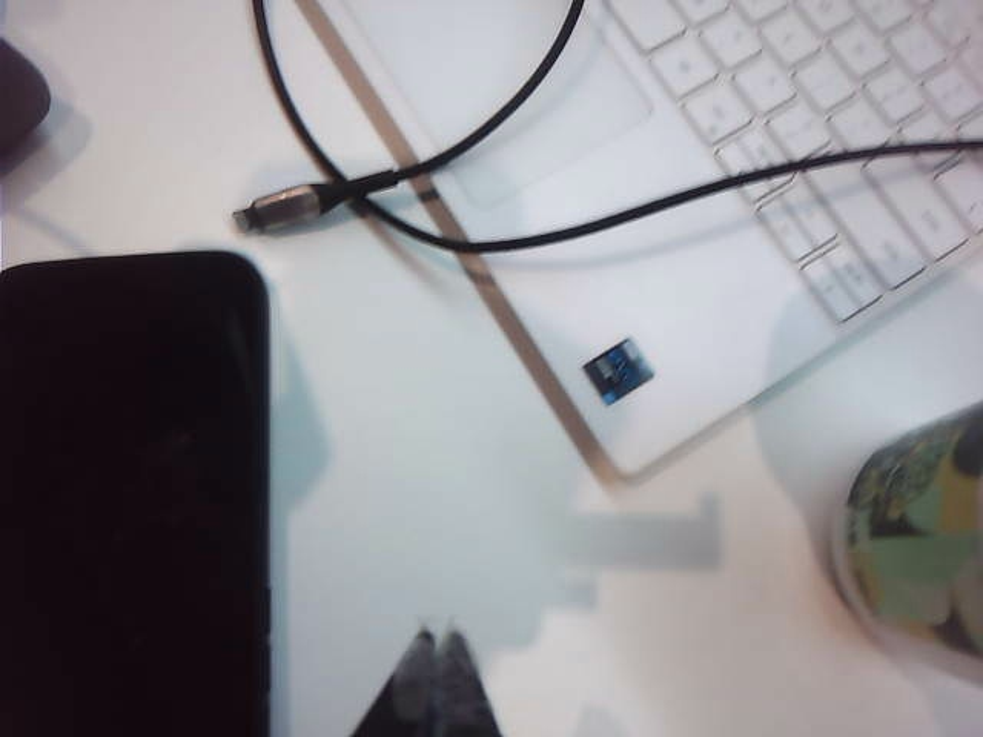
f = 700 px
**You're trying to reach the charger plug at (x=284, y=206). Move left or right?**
left

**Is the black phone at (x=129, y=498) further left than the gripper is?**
Yes

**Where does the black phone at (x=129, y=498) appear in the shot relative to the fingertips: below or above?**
Above

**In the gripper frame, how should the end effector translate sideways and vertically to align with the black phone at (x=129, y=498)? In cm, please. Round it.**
9 left / 5 down

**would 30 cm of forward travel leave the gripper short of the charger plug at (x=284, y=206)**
No

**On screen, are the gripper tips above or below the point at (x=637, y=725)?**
Above

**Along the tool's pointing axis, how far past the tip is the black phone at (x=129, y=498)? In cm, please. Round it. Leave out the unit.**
8

